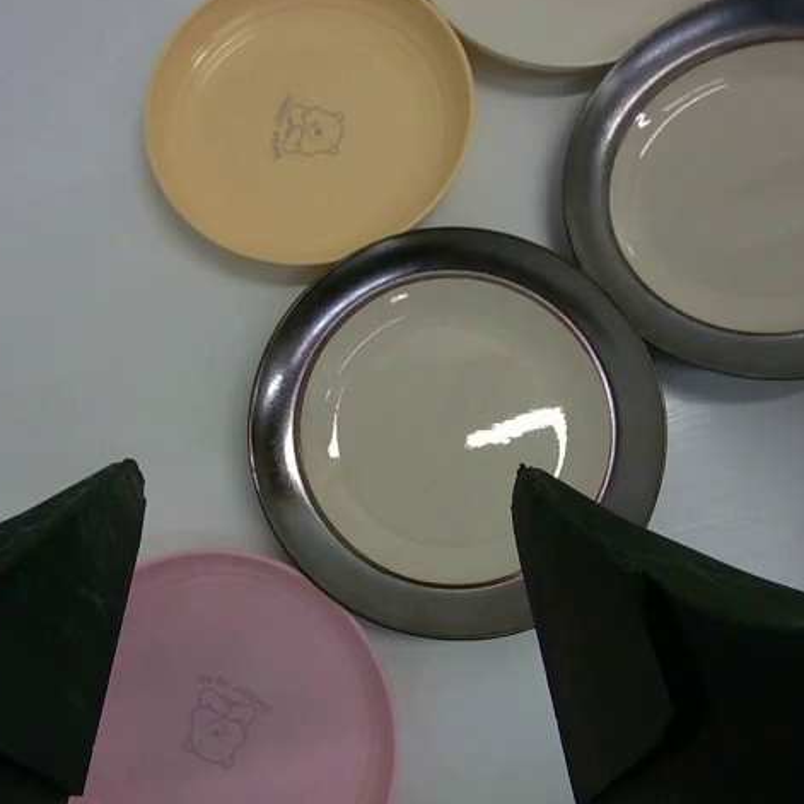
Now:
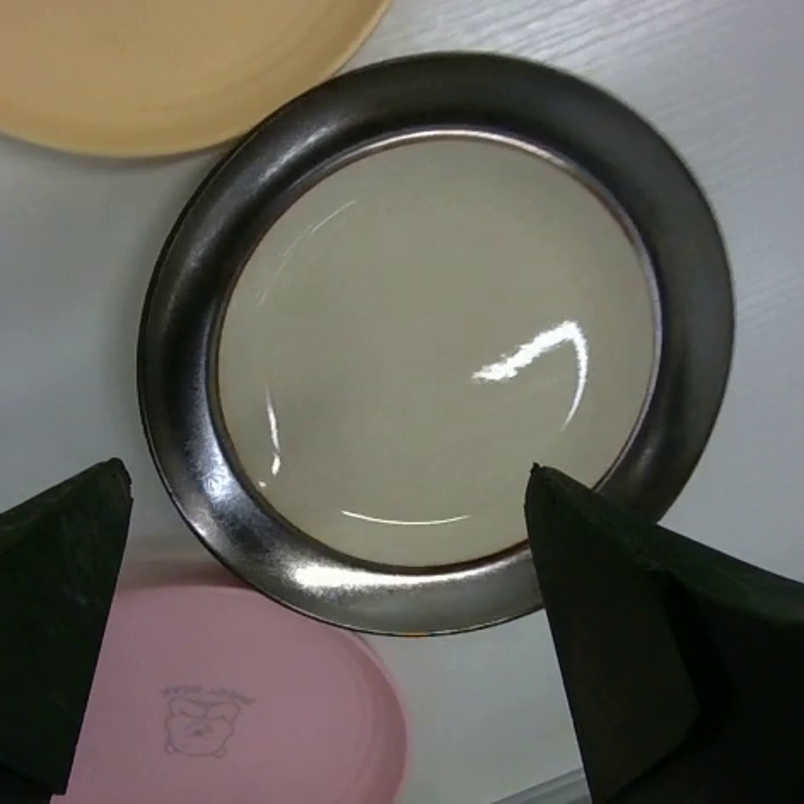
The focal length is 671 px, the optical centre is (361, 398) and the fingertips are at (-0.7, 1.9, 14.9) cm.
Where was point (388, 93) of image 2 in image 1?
[433, 245]
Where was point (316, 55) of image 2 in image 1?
[399, 216]
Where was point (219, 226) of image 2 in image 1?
[318, 309]
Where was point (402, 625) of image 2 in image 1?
[405, 621]
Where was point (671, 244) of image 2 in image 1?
[616, 358]
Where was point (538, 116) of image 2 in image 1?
[524, 268]
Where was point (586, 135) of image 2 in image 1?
[555, 282]
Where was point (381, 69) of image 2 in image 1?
[431, 231]
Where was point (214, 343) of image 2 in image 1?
[302, 391]
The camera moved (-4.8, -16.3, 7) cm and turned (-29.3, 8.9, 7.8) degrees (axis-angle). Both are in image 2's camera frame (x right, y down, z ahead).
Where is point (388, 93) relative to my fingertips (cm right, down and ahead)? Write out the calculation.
Match in image 1: (433, 245)
Lens distortion: small
Corrected for the turn = (433, 245) rotated by (29.3, -8.9, -7.8) degrees = (275, -212)
Parallax in y = -212 - 93 = -305 px
Pixels from centre = -212 - 398 = -610 px
Depth = (focal length * move down - pixels from centre * move ahead) / parallax = (671 * (-16.3) - (-610) * 7) / (-305) = (-10937.3 - (-4270)) / (-305) = -6667.3 / (-305) = 21.9 cm
Right of the camera = (x - centre x) * depth / focal length = (388 - 361) * 21.9 / 671 = 0.9 cm
Down from the camera = (y - centre y) * depth / focal length = (93 - 398) * 21.9 / 671 = -10.0 cm
Offset = (right, down, depth) - fingertips = (0.9, -10.0, 21.9) - (-0.7, 1.9, 14.9) = (1.6, -11.9, 7.0) cm
Would the fingertips close on that exact spot? no
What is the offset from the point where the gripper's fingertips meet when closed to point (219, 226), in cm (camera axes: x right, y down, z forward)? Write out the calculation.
Match in image 1: (318, 309)
Lens distortion: small
Corrected for the turn = (318, 309) rotated by (29.3, -8.9, -7.8) degrees = (143, -95)
Parallax in y = -95 - 226 = -321 px
Pixels from centre = -95 - 398 = -493 px
Depth = (focal length * move down - pixels from centre * move ahead) / parallax = (671 * (-16.3) - (-493) * 7) / (-321) = (-10937.3 - (-3451)) / (-321) = -7486.3 / (-321) = 23.3 cm
Right of the camera = (x - centre x) * depth / focal length = (219 - 361) * 23.3 / 671 = -4.9 cm
Down from the camera = (y - centre y) * depth / focal length = (226 - 398) * 23.3 / 671 = -6.0 cm
Offset = (right, down, depth) - fingertips = (-4.9, -6.0, 23.3) - (-0.7, 1.9, 14.9) = (-4.2, -7.9, 8.4) cm
Would the fingertips close on that exact spot? no
